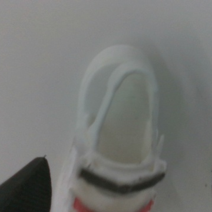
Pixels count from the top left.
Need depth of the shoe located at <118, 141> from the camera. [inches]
Somewhere near 6.7 in.

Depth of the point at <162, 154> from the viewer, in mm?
Around 183 mm.

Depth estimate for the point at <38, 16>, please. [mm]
Approximately 166 mm.

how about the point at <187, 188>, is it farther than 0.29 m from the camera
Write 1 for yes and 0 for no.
0

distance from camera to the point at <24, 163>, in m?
Maybe 0.171 m.

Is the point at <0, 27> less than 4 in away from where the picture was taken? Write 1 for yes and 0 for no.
0

